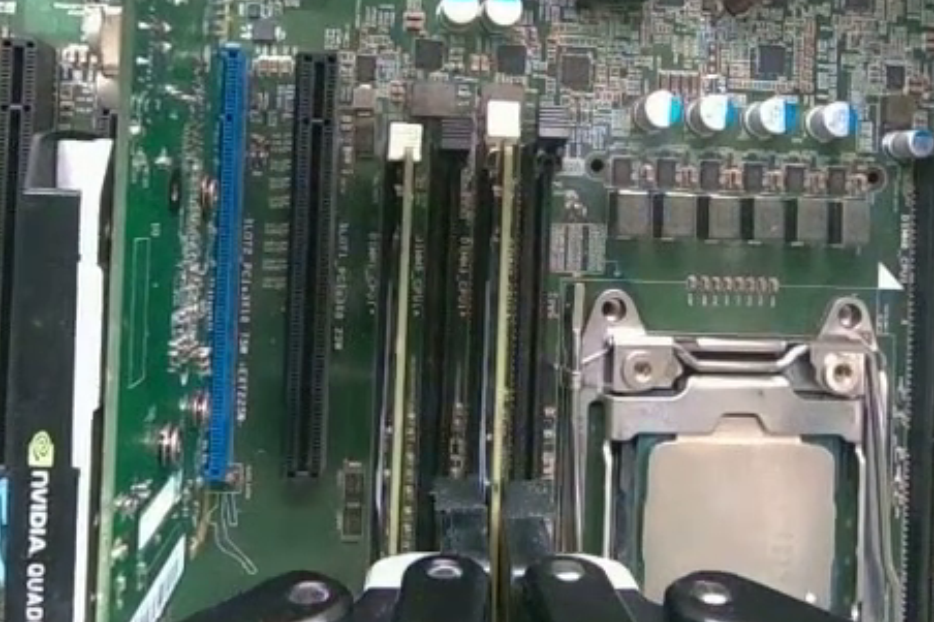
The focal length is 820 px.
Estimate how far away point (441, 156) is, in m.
0.17
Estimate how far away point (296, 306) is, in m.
0.18
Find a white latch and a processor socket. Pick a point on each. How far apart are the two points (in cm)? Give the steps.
White latch: pixel (505, 122), depth ≈ 16.7 cm
Processor socket: pixel (732, 488), depth ≈ 17.9 cm
Offset across the image ≈ 9.4 cm
Depth offset = 17.9 - 16.7 = 1.2 cm
Total distance = sqrt(offset across the image^2 + depth offset^2) = sqrt(9.4^2 + 1.2^2) = 9.5 cm
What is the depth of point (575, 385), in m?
0.18
